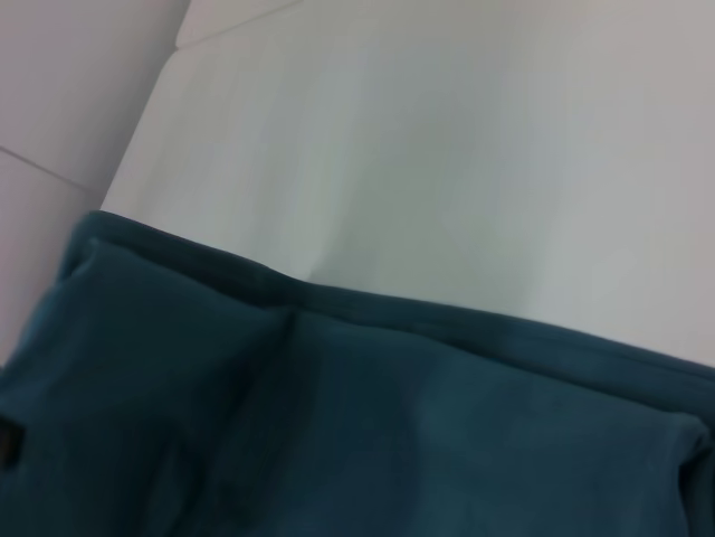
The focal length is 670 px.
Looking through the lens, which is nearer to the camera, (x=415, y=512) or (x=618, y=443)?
(x=618, y=443)

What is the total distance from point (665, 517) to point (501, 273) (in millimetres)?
142

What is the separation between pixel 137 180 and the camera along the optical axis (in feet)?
2.718

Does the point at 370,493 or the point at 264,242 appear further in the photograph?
the point at 264,242

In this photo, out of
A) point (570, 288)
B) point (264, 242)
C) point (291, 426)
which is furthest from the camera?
point (264, 242)

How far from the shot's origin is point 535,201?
353mm

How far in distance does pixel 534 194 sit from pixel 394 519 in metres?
0.180

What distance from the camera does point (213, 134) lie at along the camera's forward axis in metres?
0.704

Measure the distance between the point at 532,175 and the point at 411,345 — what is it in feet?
0.368

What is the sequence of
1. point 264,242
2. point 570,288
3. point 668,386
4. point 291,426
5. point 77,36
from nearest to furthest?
point 668,386
point 570,288
point 291,426
point 264,242
point 77,36

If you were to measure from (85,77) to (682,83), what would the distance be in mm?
802

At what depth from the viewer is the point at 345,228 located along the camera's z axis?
1.544 feet

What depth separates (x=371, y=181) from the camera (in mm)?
469

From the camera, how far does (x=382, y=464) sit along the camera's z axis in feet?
1.162

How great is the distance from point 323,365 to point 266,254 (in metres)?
0.152

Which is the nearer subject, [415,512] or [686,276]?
[686,276]

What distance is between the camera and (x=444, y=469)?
1.069 ft

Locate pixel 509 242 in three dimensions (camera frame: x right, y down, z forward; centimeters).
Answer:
(7.7, -1.5, 35.6)

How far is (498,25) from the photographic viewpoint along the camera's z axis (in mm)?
432

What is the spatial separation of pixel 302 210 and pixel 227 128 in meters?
0.211

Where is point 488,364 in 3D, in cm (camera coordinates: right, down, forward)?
(6.1, 4.5, 33.0)

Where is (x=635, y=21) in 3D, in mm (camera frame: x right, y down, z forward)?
(139, -128, 352)

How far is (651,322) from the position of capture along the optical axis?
0.284m
